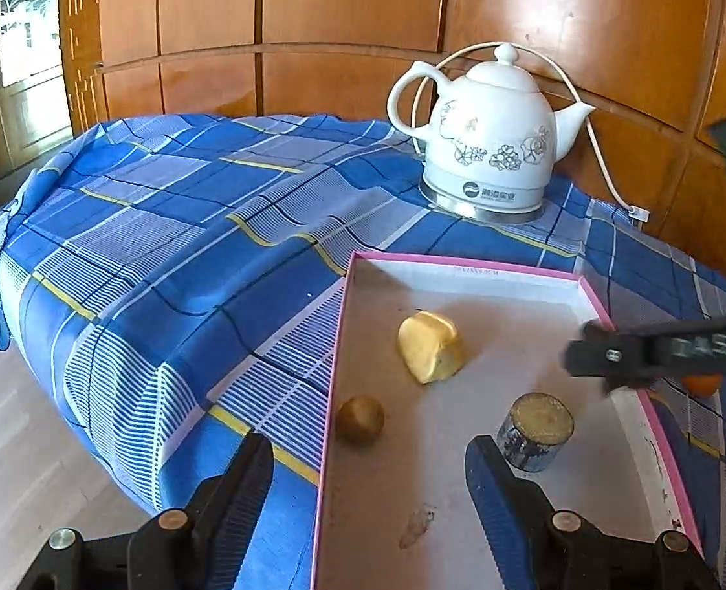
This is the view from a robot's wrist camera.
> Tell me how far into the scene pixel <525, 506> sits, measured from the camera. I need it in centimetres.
It's about 6.9 centimetres away.
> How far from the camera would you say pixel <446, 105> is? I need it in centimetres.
About 39.1 centimetres from the camera.
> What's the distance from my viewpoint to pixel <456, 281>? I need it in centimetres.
Around 29.8 centimetres.
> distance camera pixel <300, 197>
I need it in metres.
Estimated at 0.410 metres.
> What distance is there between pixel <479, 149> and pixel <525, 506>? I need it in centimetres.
The distance is about 37.1 centimetres.
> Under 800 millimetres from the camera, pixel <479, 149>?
yes
